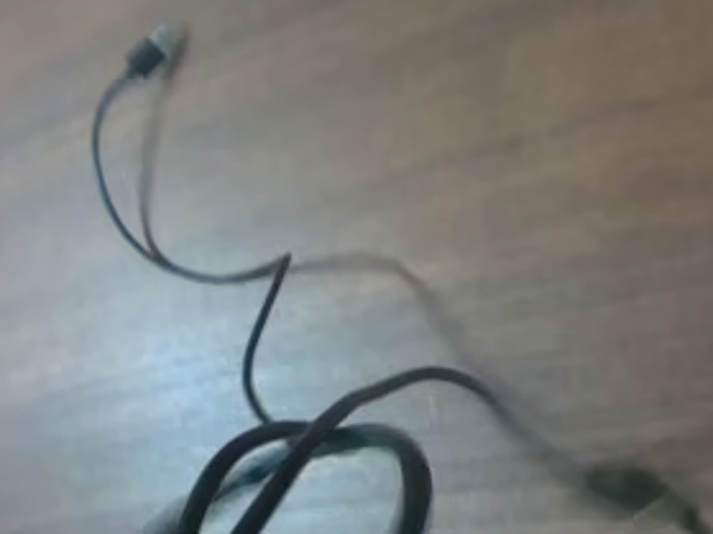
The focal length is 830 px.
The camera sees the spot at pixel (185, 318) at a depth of 42 cm.
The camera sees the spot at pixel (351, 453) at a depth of 36 cm.
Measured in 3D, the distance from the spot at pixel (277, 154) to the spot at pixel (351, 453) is 15 cm.
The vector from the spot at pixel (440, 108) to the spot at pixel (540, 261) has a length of 8 cm.
